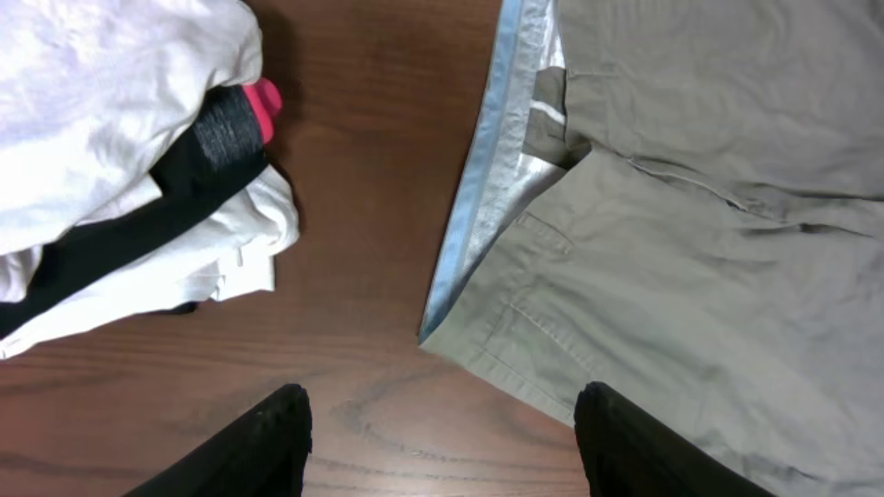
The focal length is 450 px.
Input: The cloth seen at [100, 105] is the target. How far do I shift sideways and vertically to align?
Options: 17.0cm to the right, 3.9cm down | 17.0cm to the left, 3.9cm up | 17.0cm to the left, 3.9cm down | 17.0cm to the right, 3.9cm up
Output: 17.0cm to the left, 3.9cm up
Input: Please estimate how far the cloth seen at [100, 105] lies ahead of the gripper tips along its pointing axis.
Options: 4.2cm | 15.5cm | 8.1cm | 2.2cm
Output: 15.5cm
